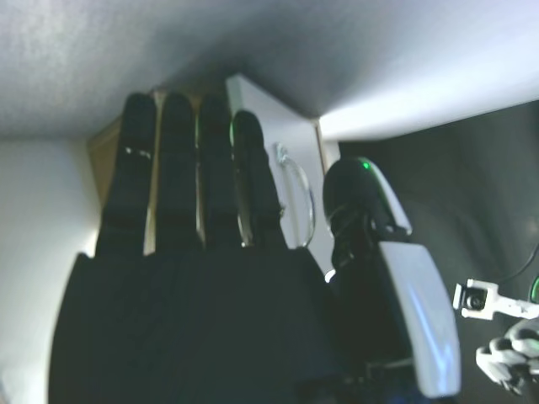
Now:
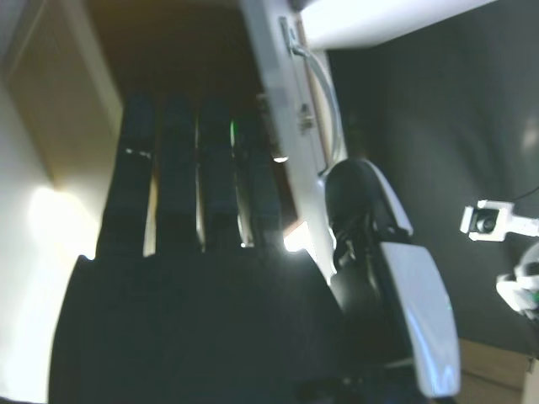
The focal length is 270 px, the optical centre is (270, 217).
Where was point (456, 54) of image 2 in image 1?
[450, 150]
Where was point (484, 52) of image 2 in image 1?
[474, 151]
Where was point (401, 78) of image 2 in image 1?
[402, 166]
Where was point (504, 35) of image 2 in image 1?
[490, 138]
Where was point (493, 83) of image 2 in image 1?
[484, 177]
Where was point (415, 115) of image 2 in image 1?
[416, 199]
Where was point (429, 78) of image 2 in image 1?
[427, 168]
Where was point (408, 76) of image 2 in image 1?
[408, 165]
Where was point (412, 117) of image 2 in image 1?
[413, 200]
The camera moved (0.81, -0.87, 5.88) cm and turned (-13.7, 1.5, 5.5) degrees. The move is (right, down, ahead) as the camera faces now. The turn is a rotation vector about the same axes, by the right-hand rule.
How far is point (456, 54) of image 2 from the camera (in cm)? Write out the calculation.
Same point in image 1: (450, 150)
Lens distortion: too large to triangulate
Depth by eye ≈ 63.2 cm
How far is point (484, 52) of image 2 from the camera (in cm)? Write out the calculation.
Same point in image 1: (474, 151)
Lens distortion: too large to triangulate
Depth by eye ≈ 59.4 cm
